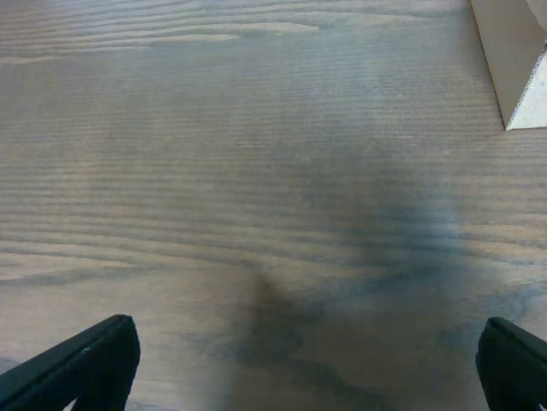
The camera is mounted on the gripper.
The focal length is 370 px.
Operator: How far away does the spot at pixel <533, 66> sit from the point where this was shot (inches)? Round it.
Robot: Maybe 6 inches.
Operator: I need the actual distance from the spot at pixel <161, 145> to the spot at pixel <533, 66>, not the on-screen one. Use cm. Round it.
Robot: About 21 centimetres.
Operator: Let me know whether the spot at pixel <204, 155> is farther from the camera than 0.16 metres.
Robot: yes
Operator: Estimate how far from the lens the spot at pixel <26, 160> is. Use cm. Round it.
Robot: It's about 27 centimetres away.
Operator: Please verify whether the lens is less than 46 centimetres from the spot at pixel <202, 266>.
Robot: yes
